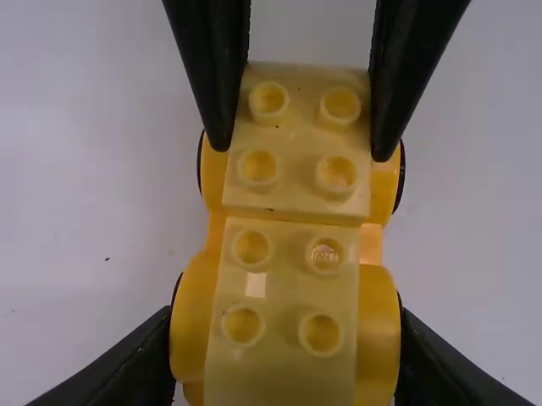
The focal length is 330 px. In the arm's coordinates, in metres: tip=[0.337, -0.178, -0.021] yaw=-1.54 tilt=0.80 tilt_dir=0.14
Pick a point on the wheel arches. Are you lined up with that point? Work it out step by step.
Wheel arches: pixel (196, 321)
Spot straight below the gripper: (279, 326)
Gap right in the picture ≈ -0.016 m
Gap up in the picture ≈ 0.000 m
Picture right, in the arm's axes = (cos(yaw), sin(yaw)) = (cos(-1.54), sin(-1.54)) = (0.031, -1.000)
Picture up, in the arm's axes = (-sin(yaw), cos(yaw)) = (1.000, 0.031)
Move = gap right * picture right + gap up * picture up = -0.016 * (0.031, -1.000) + 0.000 * (1.000, 0.031) = (0.000, 0.016) m
New position = tip + move = (0.337, -0.178) + (0.000, 0.016) = (0.337, -0.162) m
Distance to move = sqrt(0.000^2 + 0.016^2) = 0.016 m
Lined up (within 0.02 m)? 0.016 < 0.02, so yes
